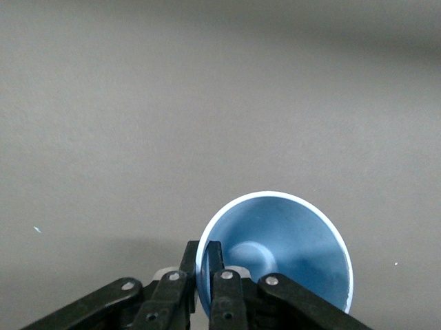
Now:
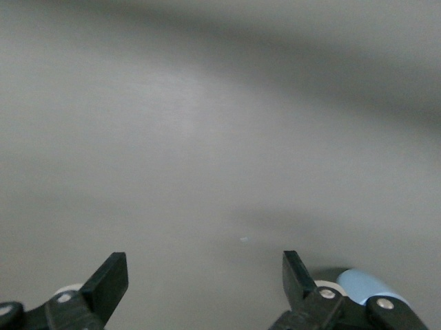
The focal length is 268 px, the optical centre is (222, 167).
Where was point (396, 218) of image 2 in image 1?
[257, 158]
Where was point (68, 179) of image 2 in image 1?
out of view
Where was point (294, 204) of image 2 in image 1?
[109, 160]
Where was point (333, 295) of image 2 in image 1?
on the gripper
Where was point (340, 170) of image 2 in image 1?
[169, 103]
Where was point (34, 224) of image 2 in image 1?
out of view
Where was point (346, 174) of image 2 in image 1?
[178, 108]
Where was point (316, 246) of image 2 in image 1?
[153, 219]
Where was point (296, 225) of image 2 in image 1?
[117, 191]
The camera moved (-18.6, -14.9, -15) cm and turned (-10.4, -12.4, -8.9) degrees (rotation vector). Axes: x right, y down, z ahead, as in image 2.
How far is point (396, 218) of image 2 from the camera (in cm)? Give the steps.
Same point in image 1: (257, 158)
Lens distortion: small
Corrected for the turn = (257, 158) rotated by (10.4, 12.4, 8.9) degrees = (325, 117)
Parallax in y = 117 - 218 = -101 px
Pixels from centre = 117 - 167 = -50 px
Depth = (focal length · move down - pixels from centre · move ahead) / parallax = (268 · (-14.9) - (-50) · (-15)) / (-101) = (-3993.2 - 750) / (-101) = -4743.2 / (-101) = 47.0 cm
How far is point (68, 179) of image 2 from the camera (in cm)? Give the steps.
Same point in image 1: out of view, so can't triangulate
Depth by eye ≈ 50.4 cm
